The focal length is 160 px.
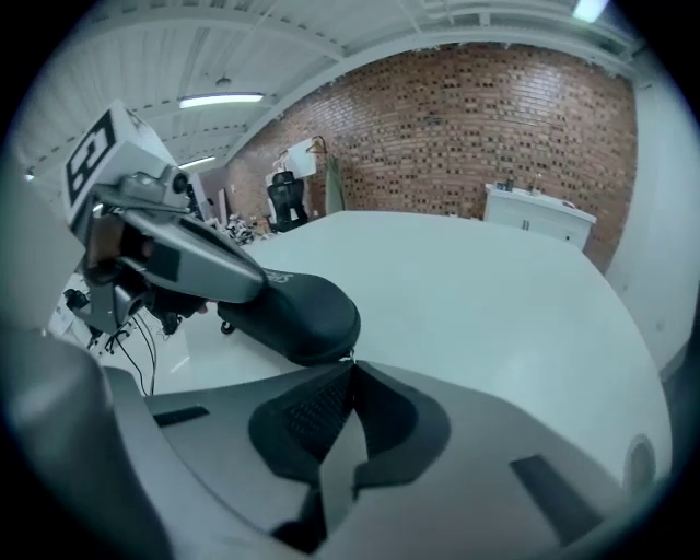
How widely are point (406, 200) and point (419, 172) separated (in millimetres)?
374

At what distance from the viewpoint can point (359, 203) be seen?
227.7 centimetres

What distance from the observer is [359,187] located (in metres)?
2.13

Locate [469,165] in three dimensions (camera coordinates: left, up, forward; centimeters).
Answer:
(-118.8, 115.6, 125.6)

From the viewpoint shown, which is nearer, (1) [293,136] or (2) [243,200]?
(1) [293,136]

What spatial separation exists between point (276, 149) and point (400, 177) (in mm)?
2557

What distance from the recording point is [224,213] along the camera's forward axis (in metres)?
5.07

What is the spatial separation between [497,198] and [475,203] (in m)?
0.49

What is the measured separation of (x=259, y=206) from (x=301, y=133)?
2.40 m

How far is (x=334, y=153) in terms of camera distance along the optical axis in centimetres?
204.4

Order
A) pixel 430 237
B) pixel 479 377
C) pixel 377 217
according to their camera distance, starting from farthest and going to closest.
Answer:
pixel 377 217 > pixel 430 237 > pixel 479 377

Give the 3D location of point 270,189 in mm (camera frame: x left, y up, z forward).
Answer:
(960, 1083, 1716)

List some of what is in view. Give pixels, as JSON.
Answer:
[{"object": "case", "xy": [290, 313]}]

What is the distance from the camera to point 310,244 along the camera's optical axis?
376mm

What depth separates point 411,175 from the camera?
1.67 meters

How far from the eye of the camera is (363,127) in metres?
1.63

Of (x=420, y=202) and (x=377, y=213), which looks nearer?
(x=377, y=213)

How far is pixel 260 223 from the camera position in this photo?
328.4cm
